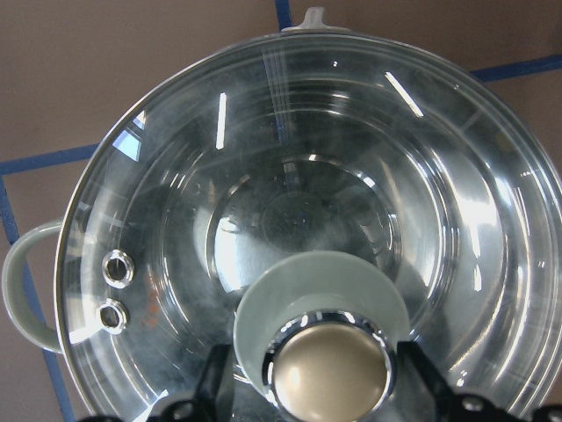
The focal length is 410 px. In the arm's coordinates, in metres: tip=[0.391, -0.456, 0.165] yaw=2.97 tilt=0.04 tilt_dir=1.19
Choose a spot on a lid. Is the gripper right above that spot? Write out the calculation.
Lid: at (435, 213)
Where the gripper would land: (313, 361)
Error right in the image: about 0.078 m
Error up in the image: about 0.046 m
Image right, in the arm's axes = (cos(yaw), sin(yaw)) = (cos(2.97), sin(2.97)) = (-0.985, 0.171)
Image up, in the arm's axes = (-sin(yaw), cos(yaw)) = (-0.171, -0.985)
Move = error right * image right + error up * image up = 0.078 * (-0.985, 0.171) + 0.046 * (-0.171, -0.985) = (-0.085, -0.032) m
Target = tip + move = (0.391, -0.456) + (-0.085, -0.032) = (0.306, -0.488) m
Distance to move = sqrt((-0.085)^2 + (-0.032)^2) = 0.091 m
Lined up (within 0.02 m)? 0.091 >= 0.02, so no
